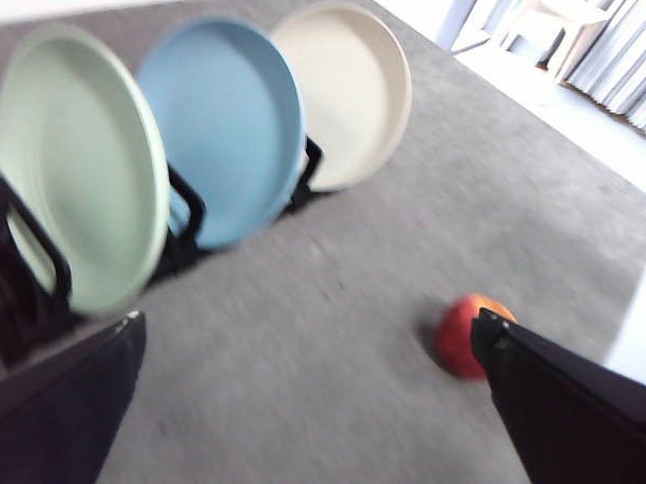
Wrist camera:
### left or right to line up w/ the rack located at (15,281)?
left

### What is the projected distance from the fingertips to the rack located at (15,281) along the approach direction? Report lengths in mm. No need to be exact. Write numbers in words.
two hundred thirty-four millimetres

